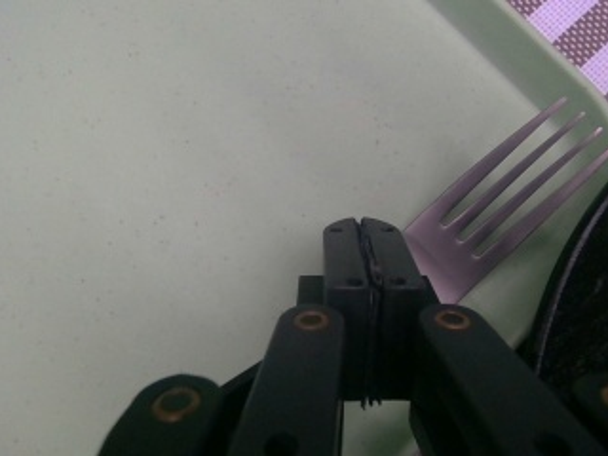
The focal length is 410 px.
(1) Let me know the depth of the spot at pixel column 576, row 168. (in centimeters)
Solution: 11.5
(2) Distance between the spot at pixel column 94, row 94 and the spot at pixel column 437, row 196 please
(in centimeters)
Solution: 10.4
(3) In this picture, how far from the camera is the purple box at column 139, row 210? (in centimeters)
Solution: Purple box not visible.
